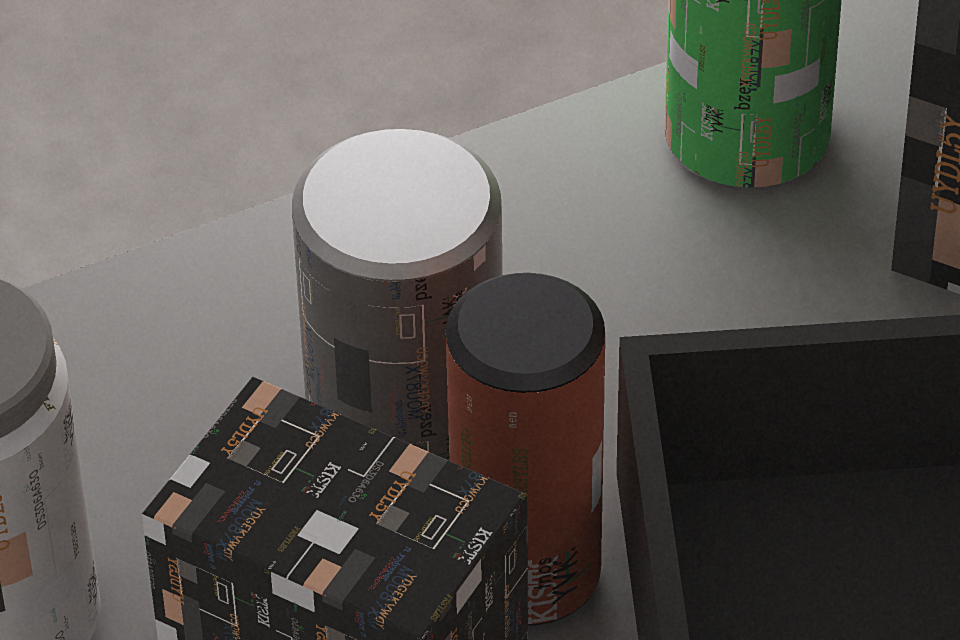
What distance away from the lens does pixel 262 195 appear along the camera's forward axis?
2.736 meters

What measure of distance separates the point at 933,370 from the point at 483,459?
177 millimetres

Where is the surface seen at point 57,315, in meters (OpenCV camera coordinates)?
(-0.162, -0.002, 1.403)

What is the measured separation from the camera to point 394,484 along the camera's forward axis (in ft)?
3.661

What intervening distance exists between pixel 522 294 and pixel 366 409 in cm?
11.9

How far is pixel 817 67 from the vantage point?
1.402 meters

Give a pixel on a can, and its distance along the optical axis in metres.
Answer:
[535,421], 1.213 metres

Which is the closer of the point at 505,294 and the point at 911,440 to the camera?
the point at 505,294

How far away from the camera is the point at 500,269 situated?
1.308 m

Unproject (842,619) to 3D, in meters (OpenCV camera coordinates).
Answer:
(0.128, 0.106, 1.296)

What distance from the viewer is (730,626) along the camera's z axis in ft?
4.247

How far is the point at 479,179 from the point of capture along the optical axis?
129.5cm

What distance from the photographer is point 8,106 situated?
280.3cm

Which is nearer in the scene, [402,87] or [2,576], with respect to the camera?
[2,576]

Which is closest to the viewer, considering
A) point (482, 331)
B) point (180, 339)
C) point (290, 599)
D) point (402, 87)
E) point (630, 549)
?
point (290, 599)

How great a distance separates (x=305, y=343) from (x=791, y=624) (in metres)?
0.202

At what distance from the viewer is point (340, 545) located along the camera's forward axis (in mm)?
1100

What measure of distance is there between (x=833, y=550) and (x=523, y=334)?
6.78 inches
